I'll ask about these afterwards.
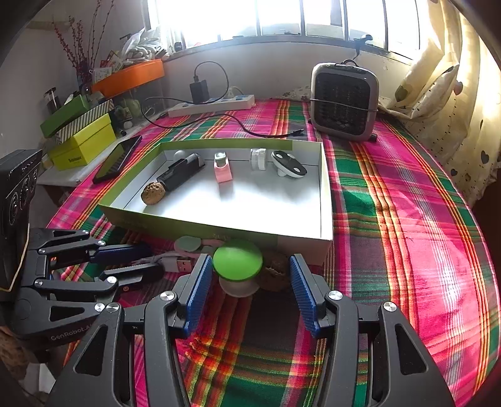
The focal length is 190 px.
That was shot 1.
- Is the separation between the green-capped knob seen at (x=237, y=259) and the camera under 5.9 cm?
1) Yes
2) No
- 2
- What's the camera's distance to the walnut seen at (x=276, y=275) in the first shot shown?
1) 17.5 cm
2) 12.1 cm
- 2
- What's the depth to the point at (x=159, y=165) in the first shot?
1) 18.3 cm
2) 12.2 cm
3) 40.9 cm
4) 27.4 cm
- 4
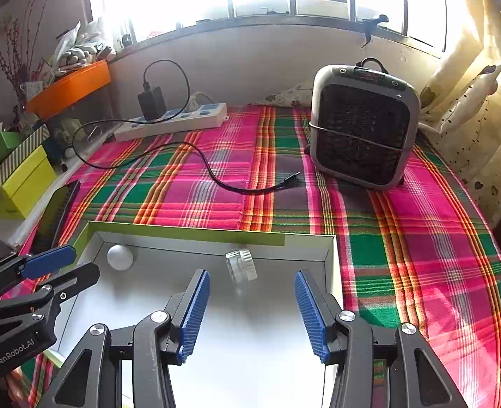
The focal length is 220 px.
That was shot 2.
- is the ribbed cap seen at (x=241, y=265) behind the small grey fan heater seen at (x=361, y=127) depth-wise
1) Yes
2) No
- 2
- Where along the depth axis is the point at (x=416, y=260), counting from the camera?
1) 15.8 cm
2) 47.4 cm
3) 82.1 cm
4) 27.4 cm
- 1
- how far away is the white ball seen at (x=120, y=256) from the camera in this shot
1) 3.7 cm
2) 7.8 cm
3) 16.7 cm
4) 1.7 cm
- 3
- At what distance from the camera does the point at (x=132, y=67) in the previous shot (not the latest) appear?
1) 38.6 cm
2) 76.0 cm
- 1
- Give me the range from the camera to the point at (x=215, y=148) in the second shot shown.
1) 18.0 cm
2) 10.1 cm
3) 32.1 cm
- 3
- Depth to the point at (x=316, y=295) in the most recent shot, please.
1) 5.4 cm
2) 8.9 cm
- 2
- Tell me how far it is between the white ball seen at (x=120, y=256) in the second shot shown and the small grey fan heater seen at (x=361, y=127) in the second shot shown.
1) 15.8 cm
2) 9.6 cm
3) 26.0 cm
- 3
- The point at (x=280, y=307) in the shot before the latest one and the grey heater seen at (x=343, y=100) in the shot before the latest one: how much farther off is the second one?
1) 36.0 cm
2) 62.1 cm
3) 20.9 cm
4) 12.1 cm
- 4
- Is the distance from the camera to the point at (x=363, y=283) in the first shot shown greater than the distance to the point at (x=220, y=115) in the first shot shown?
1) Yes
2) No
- 2
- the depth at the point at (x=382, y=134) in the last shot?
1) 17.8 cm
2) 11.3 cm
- 1
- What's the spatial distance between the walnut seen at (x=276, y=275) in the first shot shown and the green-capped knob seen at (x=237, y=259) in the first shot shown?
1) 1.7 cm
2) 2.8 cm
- 2
